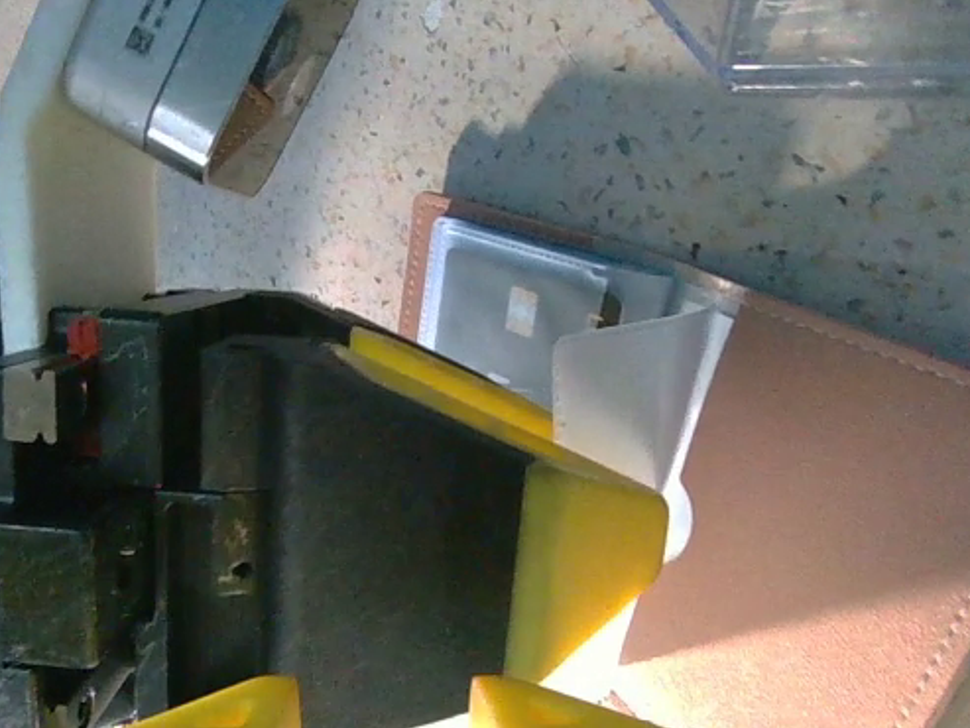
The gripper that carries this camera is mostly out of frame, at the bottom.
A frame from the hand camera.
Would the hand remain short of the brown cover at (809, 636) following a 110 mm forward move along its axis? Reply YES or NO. NO.
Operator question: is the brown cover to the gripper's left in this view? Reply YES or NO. NO.
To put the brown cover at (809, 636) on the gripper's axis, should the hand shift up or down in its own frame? Down.
